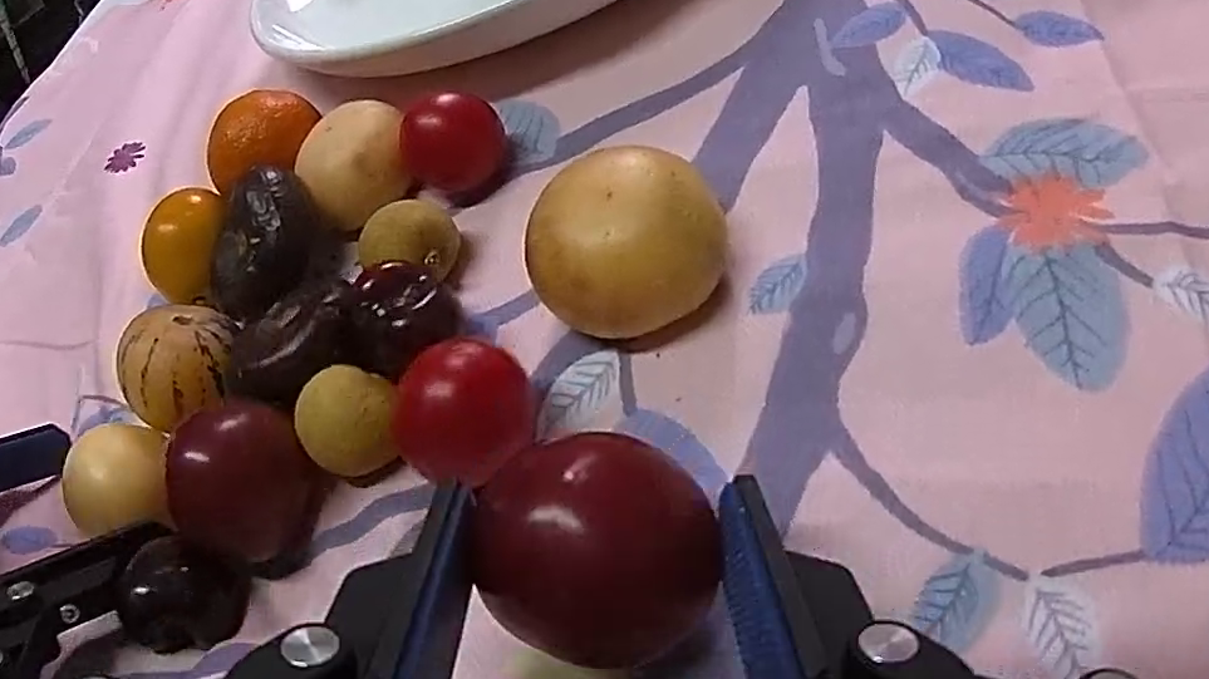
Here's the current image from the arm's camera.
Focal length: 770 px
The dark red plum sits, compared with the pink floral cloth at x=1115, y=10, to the left in the photo.
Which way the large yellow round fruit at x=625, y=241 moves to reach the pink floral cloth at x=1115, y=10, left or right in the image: right.
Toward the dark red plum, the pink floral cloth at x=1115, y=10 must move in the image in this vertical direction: down.
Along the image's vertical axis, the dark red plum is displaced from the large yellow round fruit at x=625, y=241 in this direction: down.
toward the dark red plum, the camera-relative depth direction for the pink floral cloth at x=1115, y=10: closer
